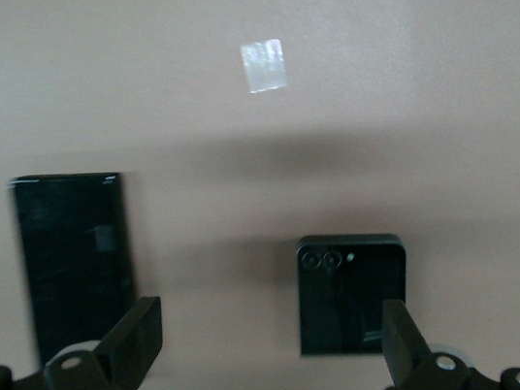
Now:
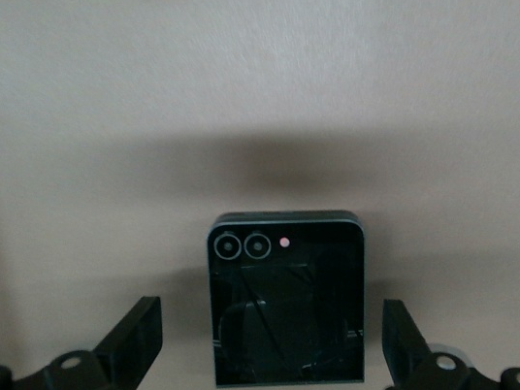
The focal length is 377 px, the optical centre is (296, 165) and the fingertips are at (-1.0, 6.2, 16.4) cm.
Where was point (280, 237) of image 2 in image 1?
[347, 253]
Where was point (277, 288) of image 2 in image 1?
[346, 287]
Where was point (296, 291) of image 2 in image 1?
[359, 288]
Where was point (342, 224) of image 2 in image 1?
[391, 245]
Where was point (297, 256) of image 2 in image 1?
[359, 266]
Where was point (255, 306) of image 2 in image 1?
[330, 299]
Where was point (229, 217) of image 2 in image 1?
[310, 239]
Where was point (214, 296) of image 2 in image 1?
[302, 292]
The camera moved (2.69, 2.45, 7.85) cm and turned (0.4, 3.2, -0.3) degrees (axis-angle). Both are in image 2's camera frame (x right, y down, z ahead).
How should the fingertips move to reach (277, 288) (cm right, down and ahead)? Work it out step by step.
In image 1: (346, 287)
Lens distortion: small
Without the rotation = (346, 287) rotated by (-0.4, -3.2, 0.3) degrees = (324, 289)
Disparity in x = 324 - 277 = 47 px
Pixels from centre = 324 - 296 = 28 px
Depth = (focal length * move right - pixels from centre * move ahead) / disparity = (377 * 2.69 - 28 * 7.85) / 47 = (1014.13 - 219.8) / 47 = 794.33 / 47 = 16.9 cm
Right of the camera = (x - centre x) * depth / focal length = (277 - 296) * 16.9 / 377 = -0.9 cm
Down from the camera = (y - centre y) * depth / focal length = (288 - 165) * 16.9 / 377 = 5.5 cm
From the fingertips = (right, down, depth) - fingertips = (-0.9, 5.5, 16.9) - (-1.0, 6.2, 16.4) = (0.1, -0.7, 0.5) cm
Between the fingers? yes
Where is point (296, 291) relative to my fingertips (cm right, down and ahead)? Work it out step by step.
In image 1: (359, 288)
Lens distortion: small
Without the rotation = (359, 288) rotated by (-0.4, -3.2, 0.3) degrees = (337, 290)
Disparity in x = 337 - 296 = 41 px
Pixels from centre = 337 - 296 = 41 px
Depth = (focal length * move right - pixels from centre * move ahead) / disparity = (377 * 2.69 - 41 * 7.85) / 41 = (1014.13 - 321.85) / 41 = 692.28 / 41 = 16.9 cm
Right of the camera = (x - centre x) * depth / focal length = (296 - 296) * 16.9 / 377 = 0.0 cm
Down from the camera = (y - centre y) * depth / focal length = (291 - 165) * 16.9 / 377 = 5.6 cm
From the fingertips = (right, down, depth) - fingertips = (0.0, 5.6, 16.9) - (-1.0, 6.2, 16.4) = (1.0, -0.6, 0.5) cm
Between the fingers? yes
